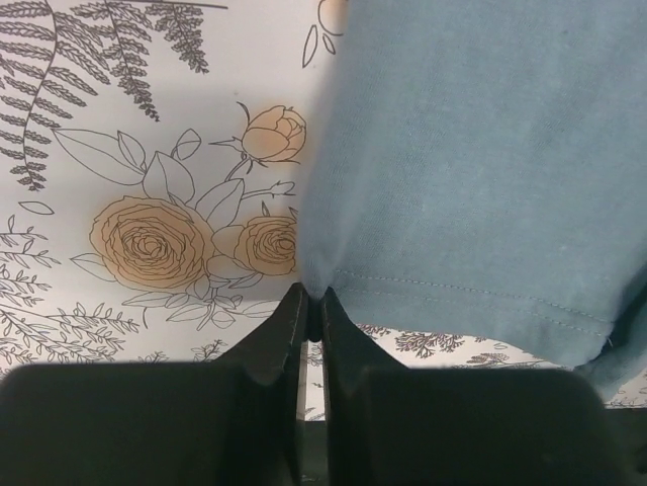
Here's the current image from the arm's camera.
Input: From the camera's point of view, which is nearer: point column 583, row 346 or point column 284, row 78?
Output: Point column 284, row 78.
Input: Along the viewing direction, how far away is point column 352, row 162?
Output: 0.119 meters.
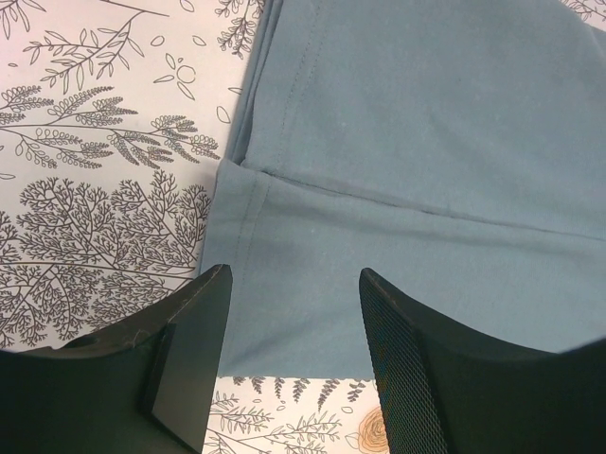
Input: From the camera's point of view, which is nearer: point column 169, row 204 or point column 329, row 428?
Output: Point column 169, row 204.
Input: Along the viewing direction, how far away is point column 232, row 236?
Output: 0.192 meters.
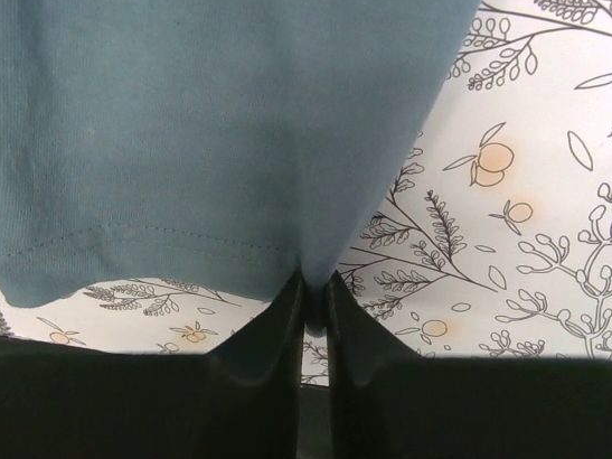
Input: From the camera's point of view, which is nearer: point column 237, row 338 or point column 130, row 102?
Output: Point column 237, row 338.
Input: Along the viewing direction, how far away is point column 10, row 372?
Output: 0.034 meters.
